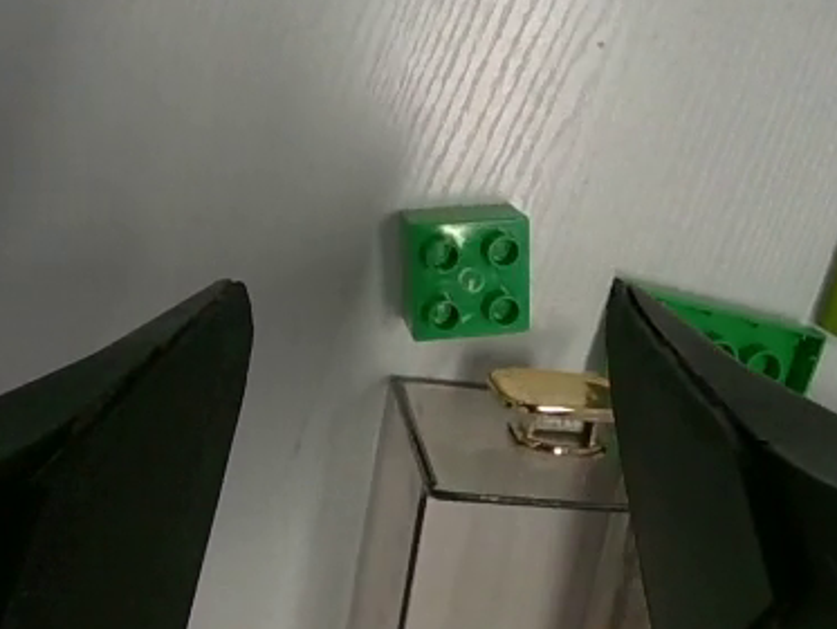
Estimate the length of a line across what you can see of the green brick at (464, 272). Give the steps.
Physical span ~ 3.4 cm
Edges: (400, 276), (530, 268)
Apparent span = sqrt((530 - 400)**2 + (276 - 268)**2) = 130 px
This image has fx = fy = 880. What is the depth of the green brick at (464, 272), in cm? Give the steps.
Distance from the camera = focal length * physical span / apparent span = 880 * 3.4 / 130 = 23.0 cm
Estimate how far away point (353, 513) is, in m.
0.256
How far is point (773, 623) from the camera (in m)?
0.072
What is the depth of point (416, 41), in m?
0.234
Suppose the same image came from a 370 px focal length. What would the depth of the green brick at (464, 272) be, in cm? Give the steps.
Distance from the camera = focal length * physical span / apparent span = 370 * 3.4 / 130 = 9.7 cm
